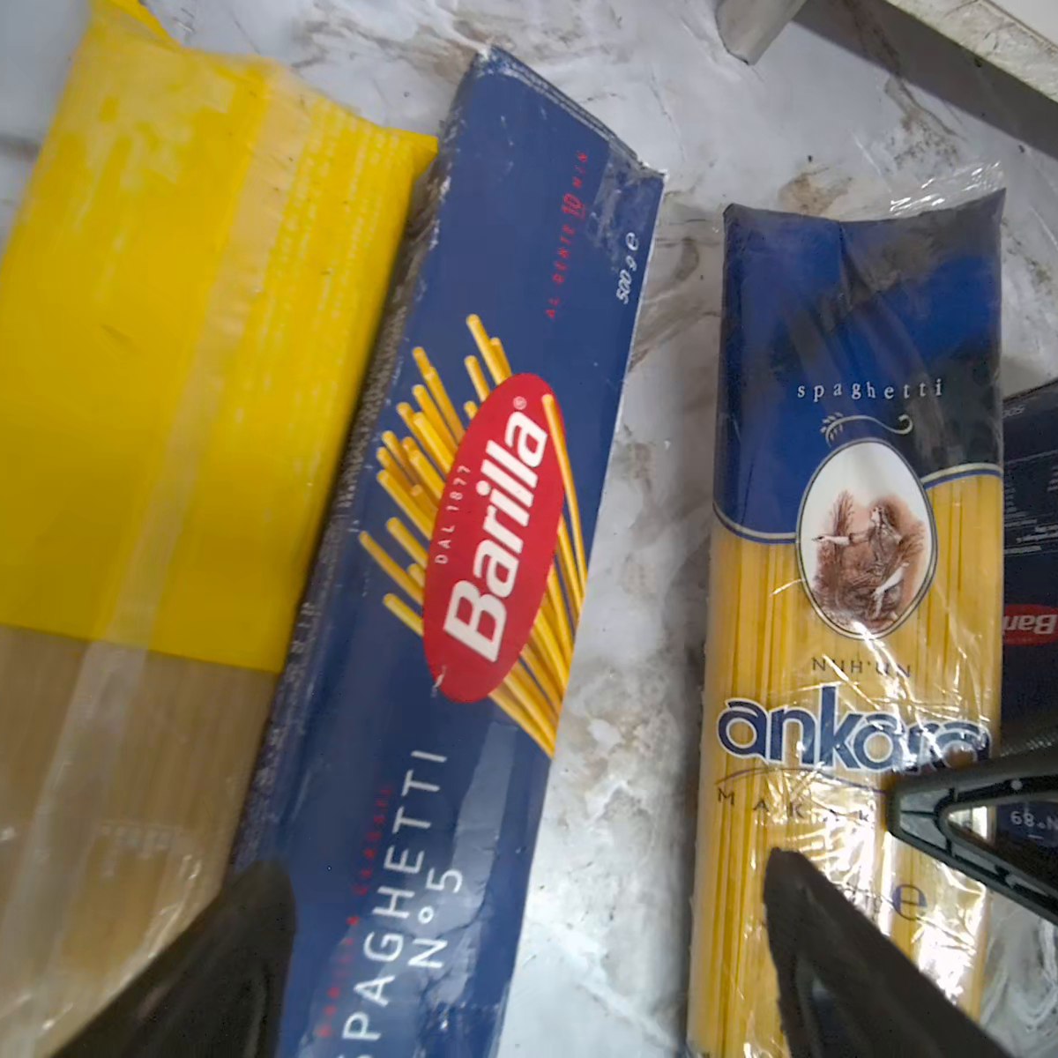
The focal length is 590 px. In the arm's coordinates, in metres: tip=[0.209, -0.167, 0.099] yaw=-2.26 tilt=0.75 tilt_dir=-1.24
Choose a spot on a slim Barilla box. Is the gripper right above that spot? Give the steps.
Slim Barilla box: pixel (393, 809)
Going straight down, the gripper lands at: (436, 807)
Offset right in the image ≈ -0.011 m
Offset up in the image ≈ 0.000 m
Image right, in the arm's axes = (cos(yaw), sin(yaw)) = (cos(-2.26), sin(-2.26)) = (-0.636, -0.772)
Image up, in the arm's axes = (-sin(yaw), cos(yaw)) = (0.772, -0.636)
Move = offset right * image right + offset up * image up = -0.011 * (-0.636, -0.772) + 0.000 * (0.772, -0.636) = (0.007, 0.008) m
New position = tip + move = (0.209, -0.167) + (0.007, 0.008) = (0.216, -0.159) m
Length of the move = sqrt(0.007^2 + 0.008^2) = 0.011 m
Lined up (within 0.02 m)? 0.011 < 0.02, so yes
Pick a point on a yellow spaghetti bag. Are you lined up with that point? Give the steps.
Yellow spaghetti bag: pixel (857, 475)
Going straight down, the gripper lands at: (436, 807)
Offset right in the image ≈ 0.131 m
Offset up in the image ≈ 0.087 m
Image right, in the arm's axes = (cos(yaw), sin(yaw)) = (cos(-2.26), sin(-2.26)) = (-0.636, -0.772)
Image up, in the arm's axes = (-sin(yaw), cos(yaw)) = (0.772, -0.636)
Move = offset right * image right + offset up * image up = 0.131 * (-0.636, -0.772) + 0.087 * (0.772, -0.636) = (-0.016, -0.156) m
New position = tip + move = (0.209, -0.167) + (-0.016, -0.156) = (0.193, -0.323) m
Length of the move = sqrt((-0.016)^2 + (-0.156)^2) = 0.157 m
Lined up (within 0.02 m)? 0.157 >= 0.02, so no
